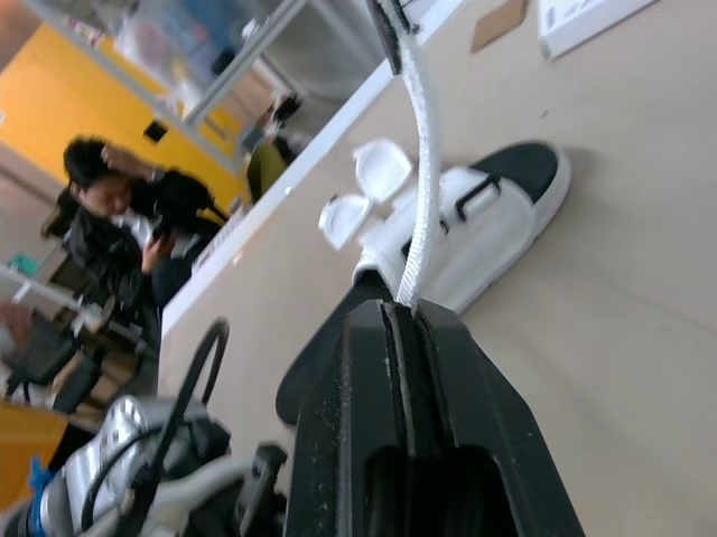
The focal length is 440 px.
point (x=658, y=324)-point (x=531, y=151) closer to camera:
point (x=658, y=324)
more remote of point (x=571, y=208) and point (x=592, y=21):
point (x=592, y=21)
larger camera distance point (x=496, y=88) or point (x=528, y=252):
point (x=496, y=88)
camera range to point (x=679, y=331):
7.4 inches
